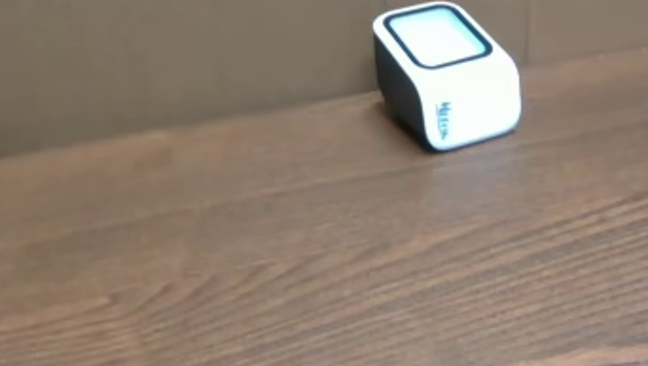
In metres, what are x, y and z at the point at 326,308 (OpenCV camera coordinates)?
(0.001, 0.073, 0.363)

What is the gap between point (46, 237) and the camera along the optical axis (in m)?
0.462

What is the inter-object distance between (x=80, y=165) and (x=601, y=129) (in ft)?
1.502

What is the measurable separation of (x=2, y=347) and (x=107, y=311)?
6.2cm

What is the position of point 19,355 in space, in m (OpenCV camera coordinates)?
(-0.044, 0.025, 0.089)

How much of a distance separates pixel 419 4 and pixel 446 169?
0.206 meters

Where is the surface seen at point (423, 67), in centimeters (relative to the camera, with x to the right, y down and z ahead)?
(7.9, -9.3, 49.6)

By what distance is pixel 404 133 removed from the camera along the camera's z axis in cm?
54.5

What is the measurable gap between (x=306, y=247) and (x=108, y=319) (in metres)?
0.133

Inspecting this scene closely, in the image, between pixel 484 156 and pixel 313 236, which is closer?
pixel 313 236

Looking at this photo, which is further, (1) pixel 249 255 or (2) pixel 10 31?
(2) pixel 10 31

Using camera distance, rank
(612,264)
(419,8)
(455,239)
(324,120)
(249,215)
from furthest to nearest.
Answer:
(324,120), (419,8), (249,215), (455,239), (612,264)

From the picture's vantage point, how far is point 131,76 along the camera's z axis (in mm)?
604

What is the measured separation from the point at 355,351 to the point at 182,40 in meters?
0.380

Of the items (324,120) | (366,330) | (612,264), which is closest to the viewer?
(366,330)

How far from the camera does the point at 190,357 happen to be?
340 mm

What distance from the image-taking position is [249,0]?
58.3 cm

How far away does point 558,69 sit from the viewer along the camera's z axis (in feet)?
2.062

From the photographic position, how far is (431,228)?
0.419 metres

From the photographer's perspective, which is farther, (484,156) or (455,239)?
(484,156)

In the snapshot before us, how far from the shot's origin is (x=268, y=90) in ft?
2.062

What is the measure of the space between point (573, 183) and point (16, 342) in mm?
386

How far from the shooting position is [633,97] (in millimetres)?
553
